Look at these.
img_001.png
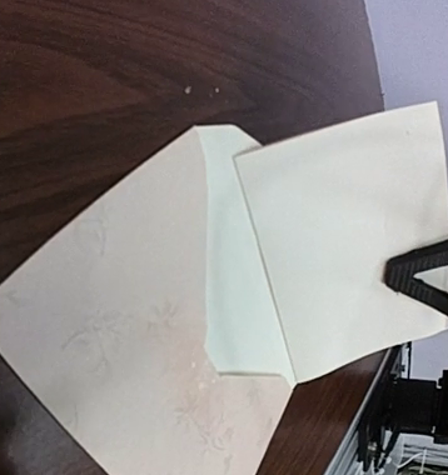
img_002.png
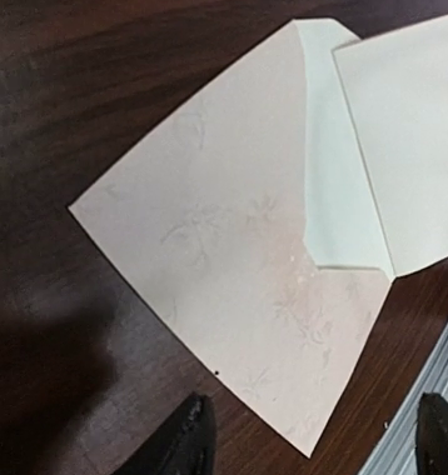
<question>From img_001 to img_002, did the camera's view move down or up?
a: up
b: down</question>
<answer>b</answer>
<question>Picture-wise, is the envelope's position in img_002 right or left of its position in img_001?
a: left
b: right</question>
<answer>b</answer>
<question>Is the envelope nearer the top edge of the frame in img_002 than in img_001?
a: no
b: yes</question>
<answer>b</answer>
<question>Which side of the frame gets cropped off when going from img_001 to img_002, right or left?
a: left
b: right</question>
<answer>b</answer>
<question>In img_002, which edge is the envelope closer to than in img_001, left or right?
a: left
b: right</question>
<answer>b</answer>
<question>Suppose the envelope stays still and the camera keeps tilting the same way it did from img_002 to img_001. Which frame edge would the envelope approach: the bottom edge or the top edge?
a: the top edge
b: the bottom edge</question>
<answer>b</answer>
